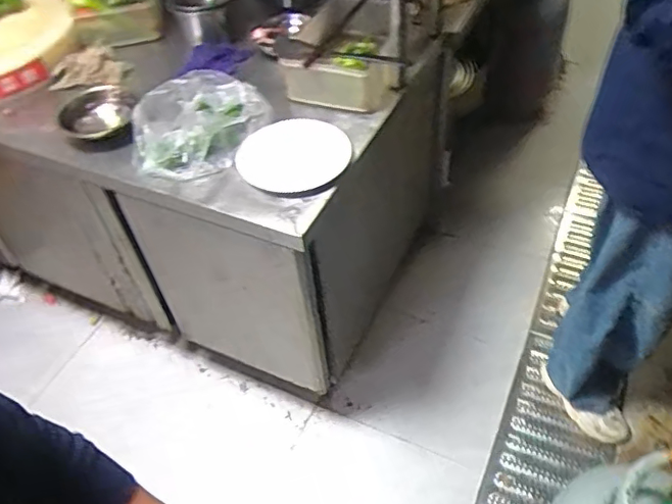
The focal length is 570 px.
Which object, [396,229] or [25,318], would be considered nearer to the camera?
[396,229]

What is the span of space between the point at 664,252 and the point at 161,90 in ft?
3.458

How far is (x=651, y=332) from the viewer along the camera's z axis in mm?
1245

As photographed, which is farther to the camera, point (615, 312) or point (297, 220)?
point (615, 312)

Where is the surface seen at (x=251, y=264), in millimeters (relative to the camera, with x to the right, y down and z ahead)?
(-180, 27, 1220)

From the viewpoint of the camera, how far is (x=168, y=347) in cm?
181.9

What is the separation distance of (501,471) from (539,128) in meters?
1.526

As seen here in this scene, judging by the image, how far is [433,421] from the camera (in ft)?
5.302

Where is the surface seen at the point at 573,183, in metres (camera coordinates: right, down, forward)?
(0.950, -0.276, 2.282)

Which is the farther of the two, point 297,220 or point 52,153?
point 52,153

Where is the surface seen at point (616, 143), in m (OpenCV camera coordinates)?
(0.503, -0.195, 1.023)

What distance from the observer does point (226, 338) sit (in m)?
1.559

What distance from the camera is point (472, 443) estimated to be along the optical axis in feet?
5.130

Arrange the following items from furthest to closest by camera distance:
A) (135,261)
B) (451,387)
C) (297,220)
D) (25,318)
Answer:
(25,318) → (451,387) → (135,261) → (297,220)

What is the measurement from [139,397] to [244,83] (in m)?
1.053

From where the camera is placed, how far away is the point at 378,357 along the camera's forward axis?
1.774 meters

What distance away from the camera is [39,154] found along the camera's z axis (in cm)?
125.5

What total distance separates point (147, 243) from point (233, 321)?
293 mm

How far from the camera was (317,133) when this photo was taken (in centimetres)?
115.3

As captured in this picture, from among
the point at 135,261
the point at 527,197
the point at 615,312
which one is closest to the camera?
the point at 615,312

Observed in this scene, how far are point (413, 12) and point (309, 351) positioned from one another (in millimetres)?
911

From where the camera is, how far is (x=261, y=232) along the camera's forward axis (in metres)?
1.086

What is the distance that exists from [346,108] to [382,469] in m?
0.951
